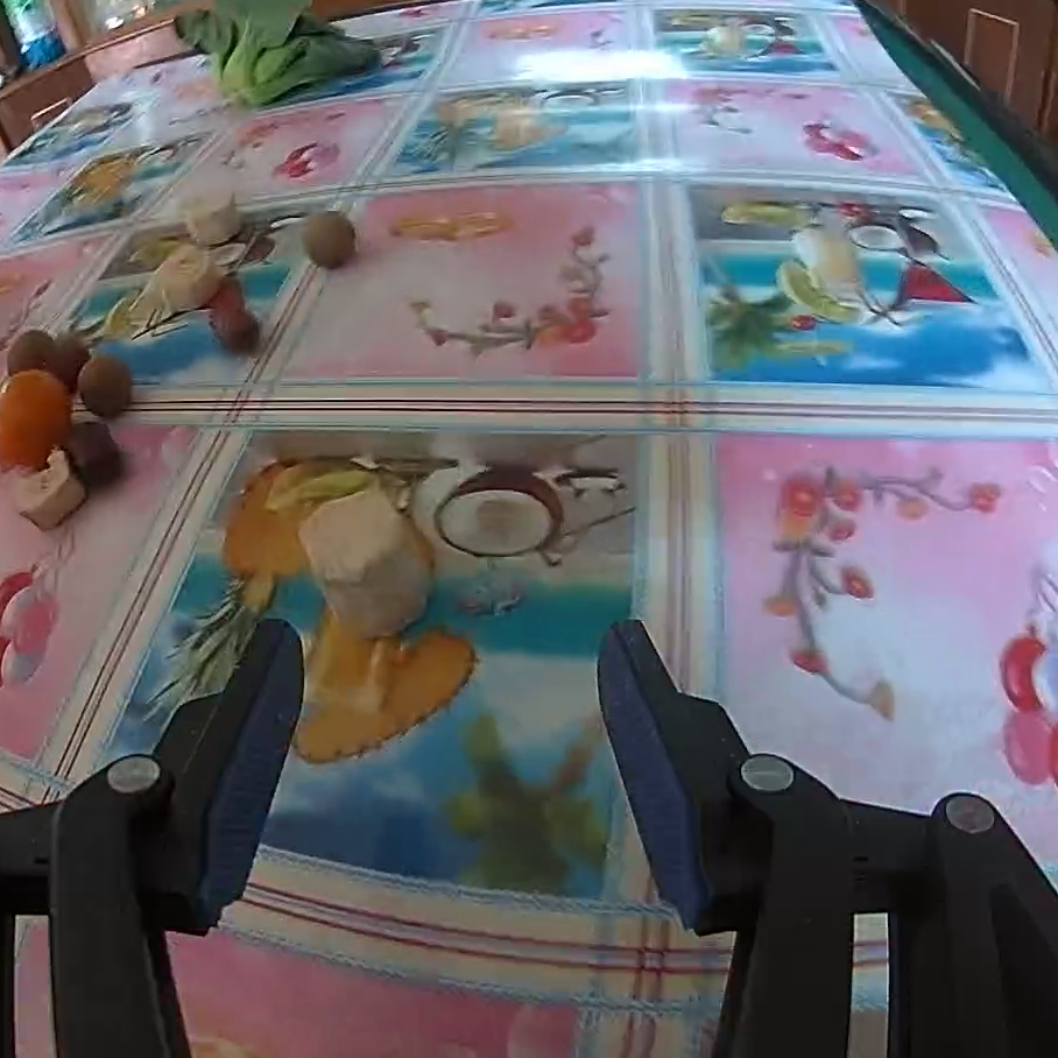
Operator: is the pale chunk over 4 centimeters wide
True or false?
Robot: false
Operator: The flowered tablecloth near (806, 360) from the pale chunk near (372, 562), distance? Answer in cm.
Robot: 14.6 centimeters
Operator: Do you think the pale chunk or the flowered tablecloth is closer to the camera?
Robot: the pale chunk
